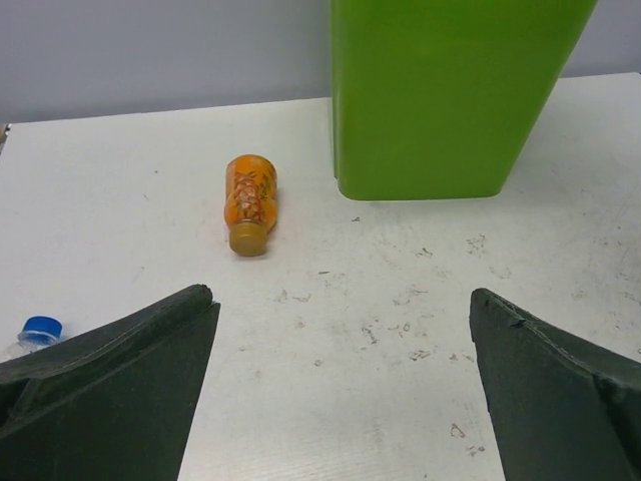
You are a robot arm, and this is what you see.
Q: How far is the bottle at (249,175) from me, looking through this camera?
A) 19.6 inches
B) 7.4 inches
C) 12.1 inches
D) 31.9 inches
A: A) 19.6 inches
Q: Tell me the sideways distance I'd have to cover to line up with the bottle at (249,175).
A) left 4.7 inches
B) right 4.7 inches
A: A) left 4.7 inches
